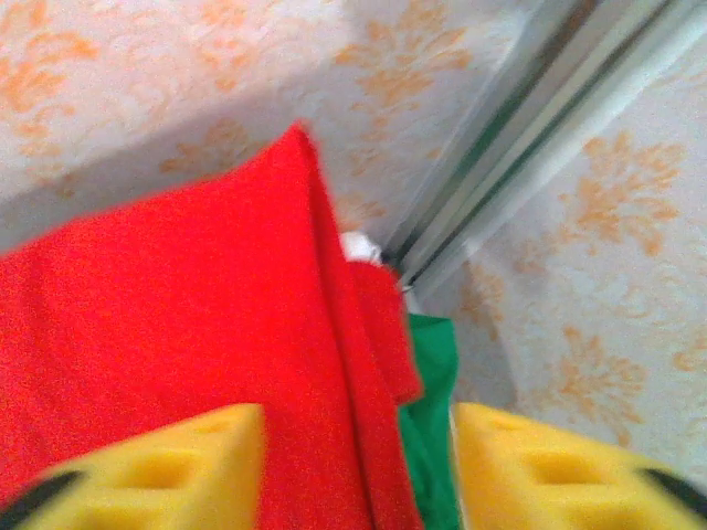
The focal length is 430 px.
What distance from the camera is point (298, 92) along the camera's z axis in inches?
6.85

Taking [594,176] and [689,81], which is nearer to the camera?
[689,81]

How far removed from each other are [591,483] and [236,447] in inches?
2.31

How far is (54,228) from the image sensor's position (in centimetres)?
20.6

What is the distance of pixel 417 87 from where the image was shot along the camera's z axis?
18.9 cm

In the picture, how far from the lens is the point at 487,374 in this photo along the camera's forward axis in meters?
0.286

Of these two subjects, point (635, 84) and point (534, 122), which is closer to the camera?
point (635, 84)

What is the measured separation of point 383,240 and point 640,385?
17.8cm

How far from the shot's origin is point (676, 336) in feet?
0.532

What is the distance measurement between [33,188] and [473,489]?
7.94 inches

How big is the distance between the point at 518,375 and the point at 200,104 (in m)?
0.223

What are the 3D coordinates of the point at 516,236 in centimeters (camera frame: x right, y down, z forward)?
(8.8, -1.4, 24.1)

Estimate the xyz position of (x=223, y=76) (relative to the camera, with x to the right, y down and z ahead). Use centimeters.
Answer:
(-4.9, -6.8, 15.8)

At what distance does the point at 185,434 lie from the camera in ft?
0.247

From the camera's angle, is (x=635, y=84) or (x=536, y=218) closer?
(x=635, y=84)

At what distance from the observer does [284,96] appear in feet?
0.571

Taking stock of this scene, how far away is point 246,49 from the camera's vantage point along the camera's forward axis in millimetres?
151
